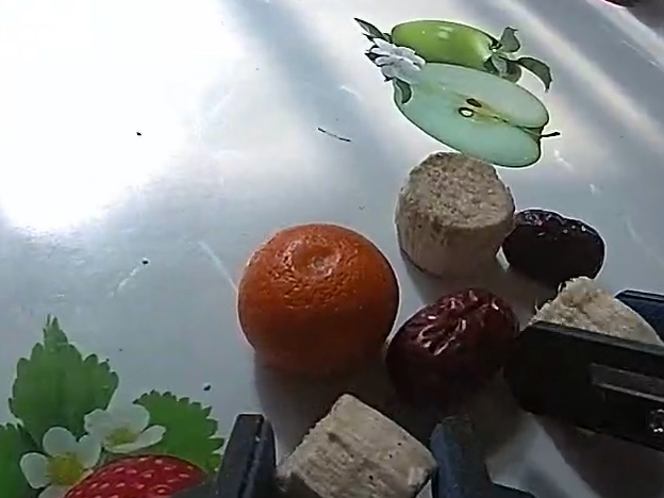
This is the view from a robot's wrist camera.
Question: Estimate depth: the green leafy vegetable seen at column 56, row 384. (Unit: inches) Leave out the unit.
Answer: 4.8

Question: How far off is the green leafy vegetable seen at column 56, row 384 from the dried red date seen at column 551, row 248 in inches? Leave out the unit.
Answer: 4.7

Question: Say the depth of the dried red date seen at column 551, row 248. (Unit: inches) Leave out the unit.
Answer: 6.2

